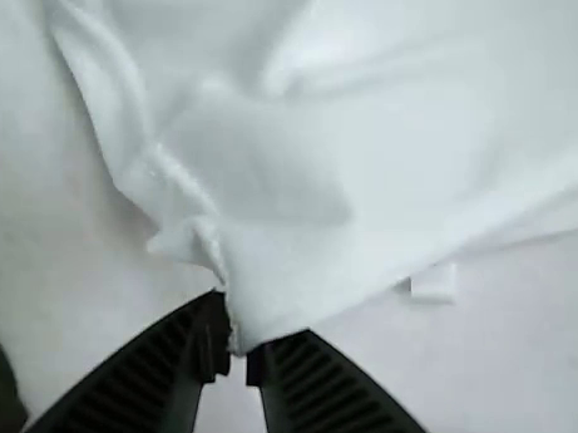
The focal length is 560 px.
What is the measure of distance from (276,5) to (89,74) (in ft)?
0.190

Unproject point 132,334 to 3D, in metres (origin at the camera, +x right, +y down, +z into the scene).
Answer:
(-0.058, 0.044, 0.206)

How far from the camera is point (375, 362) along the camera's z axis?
7.95 inches

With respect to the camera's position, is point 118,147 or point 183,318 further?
point 118,147

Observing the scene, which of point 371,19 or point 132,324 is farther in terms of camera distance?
point 132,324

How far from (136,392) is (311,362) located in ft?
0.105

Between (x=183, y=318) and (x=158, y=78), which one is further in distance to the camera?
(x=158, y=78)

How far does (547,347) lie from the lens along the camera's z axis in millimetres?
195

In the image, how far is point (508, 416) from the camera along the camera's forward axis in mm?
204

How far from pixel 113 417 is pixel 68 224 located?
0.405 ft

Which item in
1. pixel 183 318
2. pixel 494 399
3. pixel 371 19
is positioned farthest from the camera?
pixel 494 399

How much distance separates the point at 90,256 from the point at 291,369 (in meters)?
0.120

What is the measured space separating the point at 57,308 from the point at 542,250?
170mm

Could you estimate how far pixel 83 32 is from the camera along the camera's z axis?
165mm

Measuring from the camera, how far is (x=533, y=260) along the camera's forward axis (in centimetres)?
18.7

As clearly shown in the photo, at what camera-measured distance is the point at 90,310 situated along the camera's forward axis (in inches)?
8.07

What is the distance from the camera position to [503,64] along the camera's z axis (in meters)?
0.162

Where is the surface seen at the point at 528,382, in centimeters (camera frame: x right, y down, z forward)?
(8.3, 5.7, 19.9)

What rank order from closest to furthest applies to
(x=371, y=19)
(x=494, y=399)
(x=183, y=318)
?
(x=183, y=318)
(x=371, y=19)
(x=494, y=399)

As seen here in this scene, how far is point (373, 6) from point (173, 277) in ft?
0.357

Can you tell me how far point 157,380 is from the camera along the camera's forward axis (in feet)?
0.312

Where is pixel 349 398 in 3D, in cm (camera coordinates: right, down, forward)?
(1.0, 3.0, 9.4)

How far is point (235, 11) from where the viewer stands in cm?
15.8
